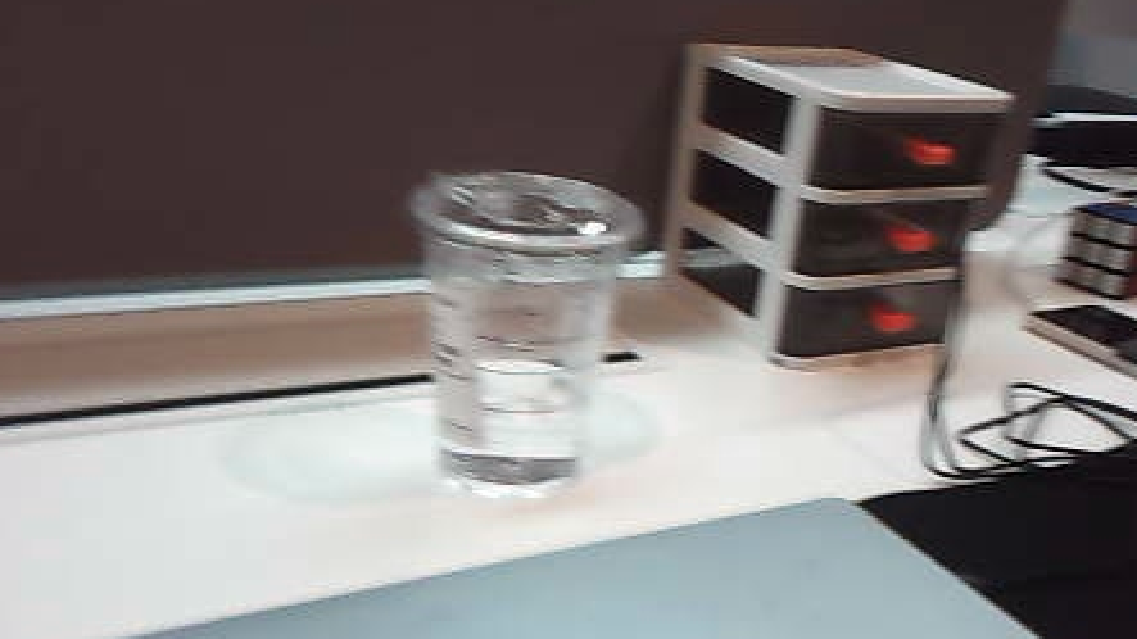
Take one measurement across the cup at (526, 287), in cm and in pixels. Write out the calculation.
Physical size ~ 13.6 cm
Edge pixels: (526, 173), (526, 494)
Apparent size = 494 - 173 = 321 px
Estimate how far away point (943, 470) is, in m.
0.58
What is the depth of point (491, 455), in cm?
49.4
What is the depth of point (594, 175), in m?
0.74
